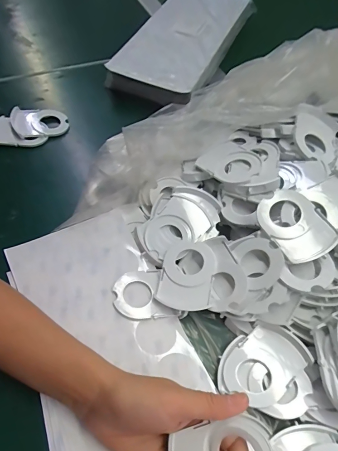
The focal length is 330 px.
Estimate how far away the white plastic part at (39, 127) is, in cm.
48.4
